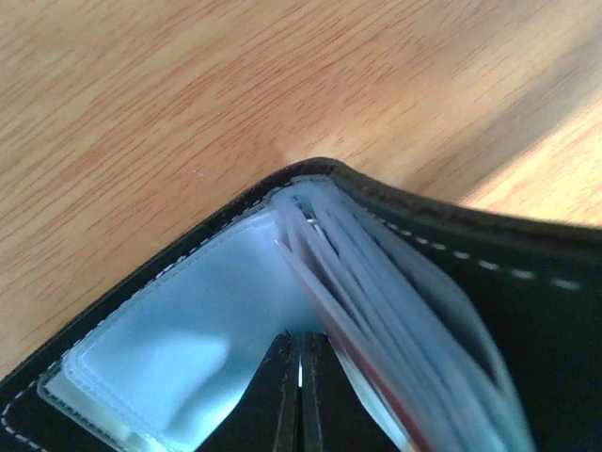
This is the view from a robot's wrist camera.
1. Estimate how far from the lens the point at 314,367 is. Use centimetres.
7.3 centimetres
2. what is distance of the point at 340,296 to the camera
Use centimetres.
8.5 centimetres
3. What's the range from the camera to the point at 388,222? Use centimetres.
8.5 centimetres
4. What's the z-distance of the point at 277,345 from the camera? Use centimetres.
8.4 centimetres
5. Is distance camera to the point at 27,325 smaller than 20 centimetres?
yes
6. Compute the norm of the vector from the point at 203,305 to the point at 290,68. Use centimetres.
5.8 centimetres
